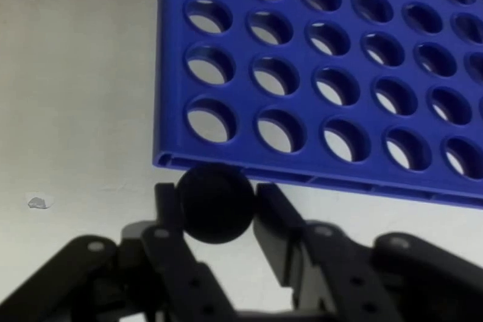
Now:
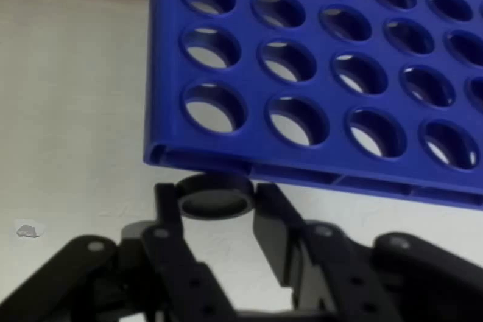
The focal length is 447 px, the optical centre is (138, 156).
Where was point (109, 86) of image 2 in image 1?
[116, 68]
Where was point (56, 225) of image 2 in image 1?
[67, 201]
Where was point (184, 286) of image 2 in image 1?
on the gripper
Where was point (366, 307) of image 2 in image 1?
on the gripper
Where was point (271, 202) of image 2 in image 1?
on the gripper
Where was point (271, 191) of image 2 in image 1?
on the gripper
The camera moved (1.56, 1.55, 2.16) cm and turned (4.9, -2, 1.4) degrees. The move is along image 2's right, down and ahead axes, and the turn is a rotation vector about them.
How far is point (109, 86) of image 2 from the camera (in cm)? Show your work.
Match in image 1: (116, 68)
Lens distortion: small
Corrected for the turn = (116, 68) rotated by (-4.9, 2, -1.4) degrees = (130, 108)
Disparity in y = 108 − 86 = 22 px
Pixels from centre = 108 − 156 = -48 px
Depth = (focal length × move down − pixels from centre × move ahead) / disparity = (447 × 1.55 − (-48) × 2.16) / 22 = (692.85 − (-103.68)) / 22 = 796.53 / 22 = 36.2 cm
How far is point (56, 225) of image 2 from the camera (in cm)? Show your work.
Match in image 1: (67, 201)
Lens distortion: small
Corrected for the turn = (67, 201) rotated by (-4.9, 2, -1.4) degrees = (84, 241)
Disparity in x = 84 − 56 = 28 px
Pixels from centre = 84 − 138 = -54 px
Depth = (focal length × move right − pixels from centre × move ahead) / disparity = (447 × 1.56 − (-54) × 2.16) / 28 = (697.32 − (-116.64)) / 28 = 813.96 / 28 = 29.1 cm
